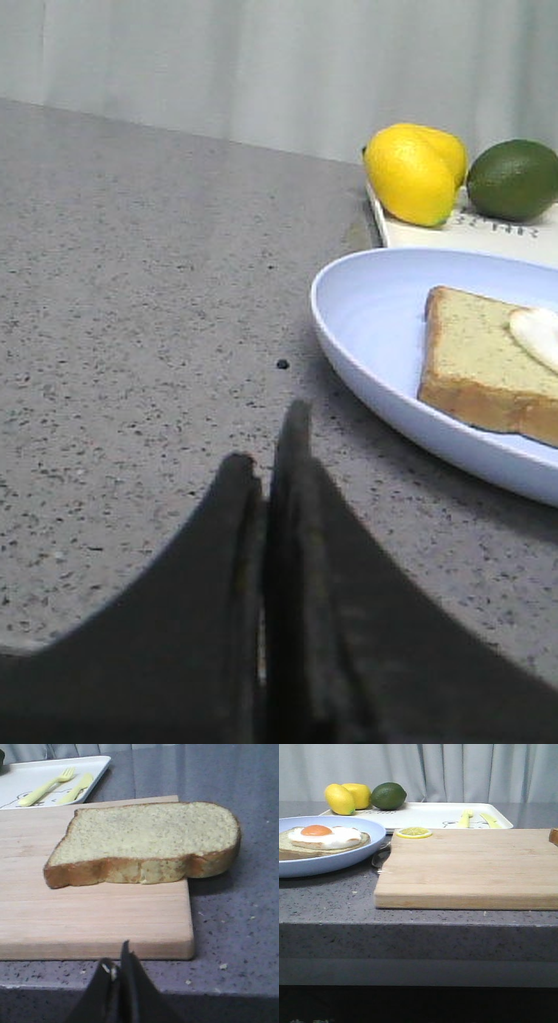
the board located at (4,894) sideways distance from gripper (centimetres): left 8.5
the board located at (4,894) ahead of fingertips along the approach axis (centimetres): 12.7
